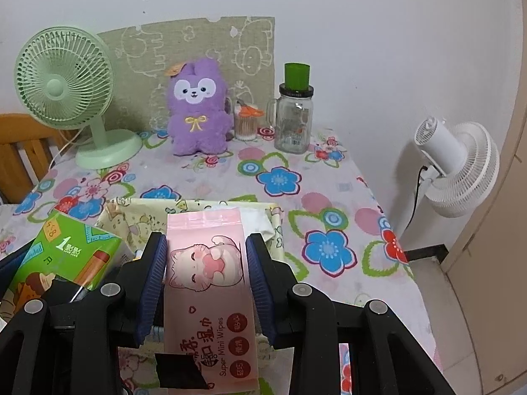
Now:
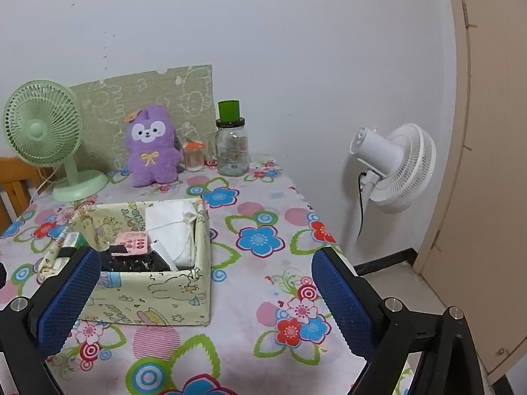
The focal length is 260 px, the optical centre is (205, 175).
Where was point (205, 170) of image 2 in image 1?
[259, 141]
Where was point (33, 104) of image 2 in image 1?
[51, 56]
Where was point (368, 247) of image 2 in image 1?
[410, 238]
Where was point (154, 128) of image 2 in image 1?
[202, 87]
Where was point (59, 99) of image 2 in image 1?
[84, 48]
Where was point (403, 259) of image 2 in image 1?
[433, 254]
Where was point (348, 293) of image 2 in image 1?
on the gripper
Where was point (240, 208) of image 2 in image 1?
[304, 201]
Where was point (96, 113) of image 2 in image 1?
[131, 64]
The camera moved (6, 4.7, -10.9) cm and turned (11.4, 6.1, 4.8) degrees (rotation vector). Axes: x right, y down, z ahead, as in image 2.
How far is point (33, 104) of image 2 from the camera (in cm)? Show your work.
In image 1: (51, 56)
Lens distortion: too large to triangulate
Estimated depth ≈ 48.8 cm
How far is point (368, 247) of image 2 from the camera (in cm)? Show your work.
In image 1: (410, 238)
Lens distortion: too large to triangulate
Estimated depth ≈ 102.7 cm
